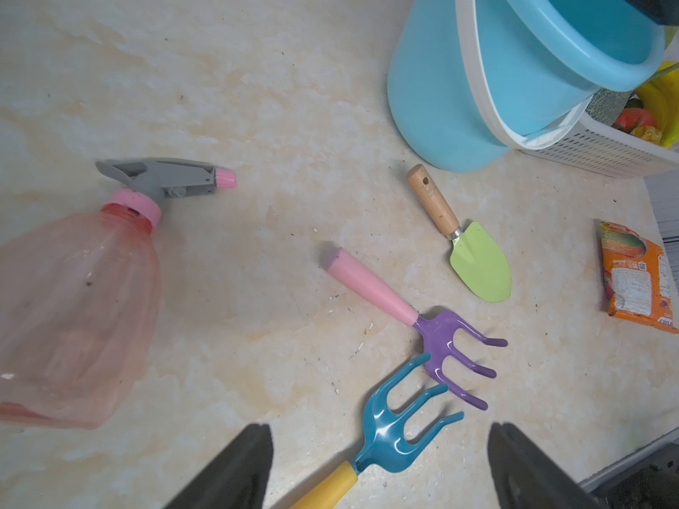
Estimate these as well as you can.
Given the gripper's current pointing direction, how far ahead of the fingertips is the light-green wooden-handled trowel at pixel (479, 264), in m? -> 0.25
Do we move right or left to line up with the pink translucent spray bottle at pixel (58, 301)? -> left
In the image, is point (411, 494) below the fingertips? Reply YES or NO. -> YES
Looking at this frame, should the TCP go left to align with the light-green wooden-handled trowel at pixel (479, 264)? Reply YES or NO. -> NO
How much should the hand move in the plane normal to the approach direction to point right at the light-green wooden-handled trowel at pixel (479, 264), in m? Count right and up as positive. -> [0.13, -0.06]
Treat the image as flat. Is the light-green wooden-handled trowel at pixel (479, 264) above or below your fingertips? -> above
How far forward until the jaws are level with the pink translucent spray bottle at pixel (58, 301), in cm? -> 6
